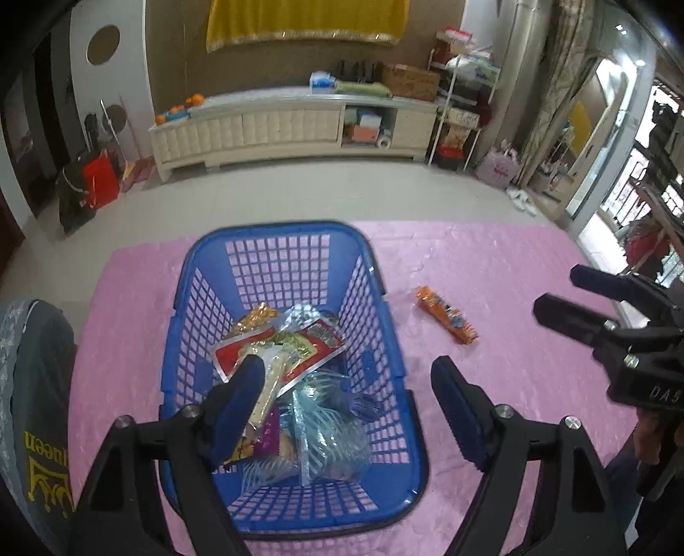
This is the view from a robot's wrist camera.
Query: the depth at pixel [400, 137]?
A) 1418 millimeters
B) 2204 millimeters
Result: A)
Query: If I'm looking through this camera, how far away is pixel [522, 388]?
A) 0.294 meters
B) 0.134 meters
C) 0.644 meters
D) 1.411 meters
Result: A)
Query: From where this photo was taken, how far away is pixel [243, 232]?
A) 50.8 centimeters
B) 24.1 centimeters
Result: B)
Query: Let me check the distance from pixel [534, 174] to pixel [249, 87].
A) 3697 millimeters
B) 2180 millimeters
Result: B)
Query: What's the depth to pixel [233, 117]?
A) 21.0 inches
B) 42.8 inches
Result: B)
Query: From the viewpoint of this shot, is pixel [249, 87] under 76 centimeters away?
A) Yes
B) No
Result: B)
